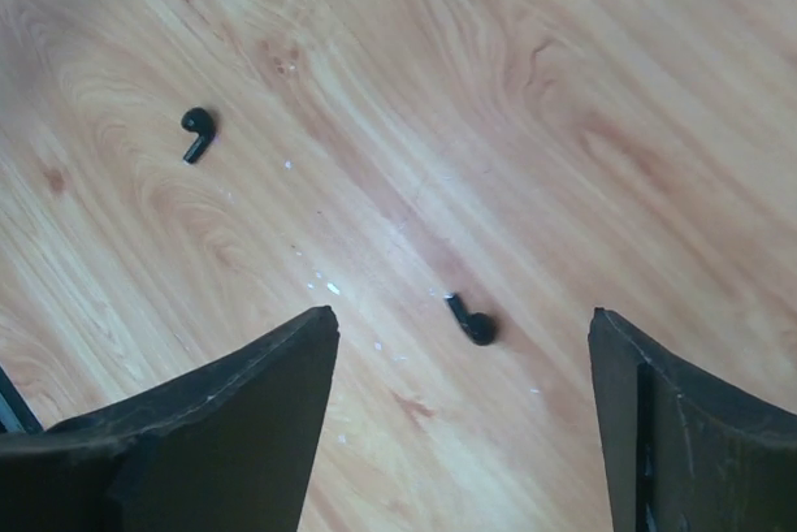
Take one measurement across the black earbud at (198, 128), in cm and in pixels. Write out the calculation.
Actual size ≈ 2.5 cm
Edges: (197, 108), (200, 155)
Apparent size = √((200 − 197)² + (155 − 108)²) = 47 px
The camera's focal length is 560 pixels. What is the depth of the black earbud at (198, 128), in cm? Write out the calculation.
Depth = focal length × actual size ÷ apparent size = 560 × 2.5 ÷ 47 = 29.8 cm
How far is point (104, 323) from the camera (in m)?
0.332
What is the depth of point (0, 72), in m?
0.348
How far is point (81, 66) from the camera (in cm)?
33.2
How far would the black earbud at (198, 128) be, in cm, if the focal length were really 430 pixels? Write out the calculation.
Depth = focal length × actual size ÷ apparent size = 430 × 2.5 ÷ 47 = 22.9 cm
